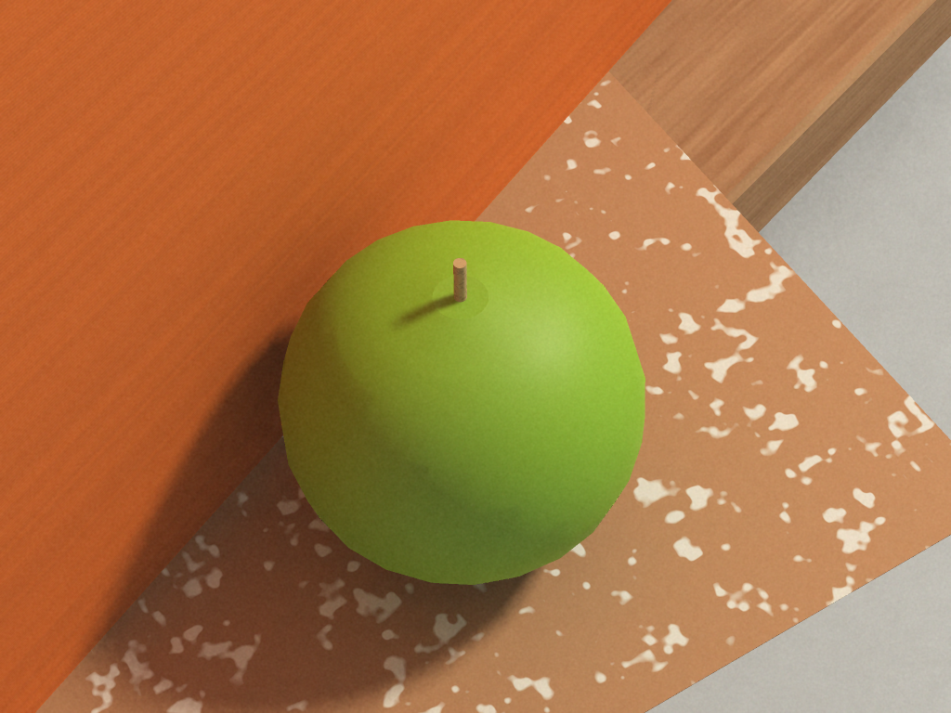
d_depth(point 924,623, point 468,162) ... 91.9 cm
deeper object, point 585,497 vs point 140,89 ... point 585,497
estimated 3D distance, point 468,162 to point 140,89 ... 14.1 cm
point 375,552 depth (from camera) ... 37.6 cm
